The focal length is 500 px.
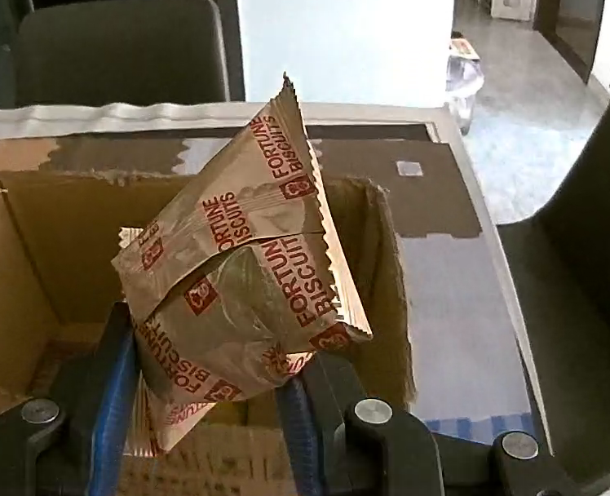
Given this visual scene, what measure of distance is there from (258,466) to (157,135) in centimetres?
48.7

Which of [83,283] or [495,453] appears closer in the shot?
[495,453]

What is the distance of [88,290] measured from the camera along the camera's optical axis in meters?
0.328

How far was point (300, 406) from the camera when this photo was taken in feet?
0.290

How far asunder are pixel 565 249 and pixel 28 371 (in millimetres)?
730

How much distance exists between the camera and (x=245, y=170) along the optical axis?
10.3 cm

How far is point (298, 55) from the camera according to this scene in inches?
52.71

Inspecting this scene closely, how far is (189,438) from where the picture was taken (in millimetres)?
163

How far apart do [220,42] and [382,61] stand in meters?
0.766

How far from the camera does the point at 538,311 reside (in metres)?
0.668

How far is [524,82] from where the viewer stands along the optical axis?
2357mm

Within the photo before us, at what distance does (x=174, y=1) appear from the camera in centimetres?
68.0

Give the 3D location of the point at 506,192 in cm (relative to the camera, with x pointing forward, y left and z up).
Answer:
(169.0, -72.6, 17.3)

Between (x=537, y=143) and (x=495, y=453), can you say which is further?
(x=537, y=143)

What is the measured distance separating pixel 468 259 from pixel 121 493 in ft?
1.089

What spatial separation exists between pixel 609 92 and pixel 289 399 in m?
2.648

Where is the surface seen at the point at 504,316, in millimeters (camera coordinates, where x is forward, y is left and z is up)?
(384, -163, -58)

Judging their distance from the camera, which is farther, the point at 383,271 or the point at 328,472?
the point at 383,271

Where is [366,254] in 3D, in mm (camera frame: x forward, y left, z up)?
(283, -35, -4)

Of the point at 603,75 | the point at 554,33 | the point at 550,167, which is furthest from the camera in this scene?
the point at 554,33

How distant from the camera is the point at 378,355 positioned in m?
0.239

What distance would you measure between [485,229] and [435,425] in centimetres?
21.0

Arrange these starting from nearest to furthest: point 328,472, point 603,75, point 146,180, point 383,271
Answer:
point 328,472 → point 383,271 → point 146,180 → point 603,75
